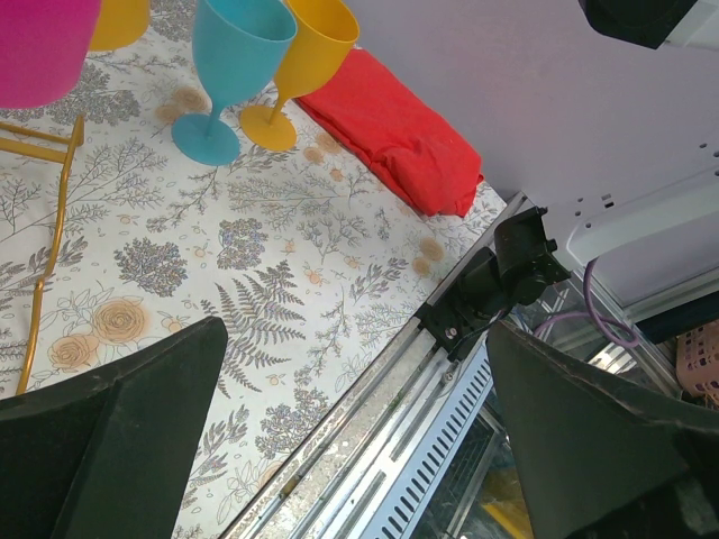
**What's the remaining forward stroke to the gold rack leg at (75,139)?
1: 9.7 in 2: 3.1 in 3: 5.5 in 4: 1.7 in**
1

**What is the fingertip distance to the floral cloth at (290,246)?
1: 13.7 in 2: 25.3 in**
1

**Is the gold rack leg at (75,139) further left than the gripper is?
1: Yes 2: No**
1

